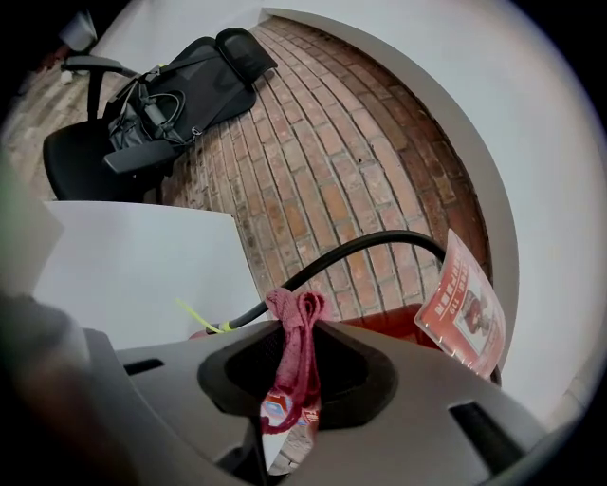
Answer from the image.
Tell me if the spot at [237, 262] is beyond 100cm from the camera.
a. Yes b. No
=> b
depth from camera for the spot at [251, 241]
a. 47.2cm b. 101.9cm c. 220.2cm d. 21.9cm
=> a
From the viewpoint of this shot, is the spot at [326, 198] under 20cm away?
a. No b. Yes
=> a
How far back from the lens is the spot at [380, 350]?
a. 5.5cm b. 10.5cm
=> a
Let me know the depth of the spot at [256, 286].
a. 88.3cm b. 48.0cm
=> b
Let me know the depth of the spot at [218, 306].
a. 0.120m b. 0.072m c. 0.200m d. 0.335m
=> d
